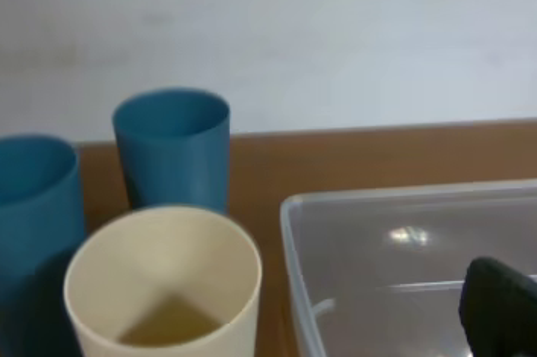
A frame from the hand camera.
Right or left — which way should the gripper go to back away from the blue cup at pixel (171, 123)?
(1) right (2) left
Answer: 1
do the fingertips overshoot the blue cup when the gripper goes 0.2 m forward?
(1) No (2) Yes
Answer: 1
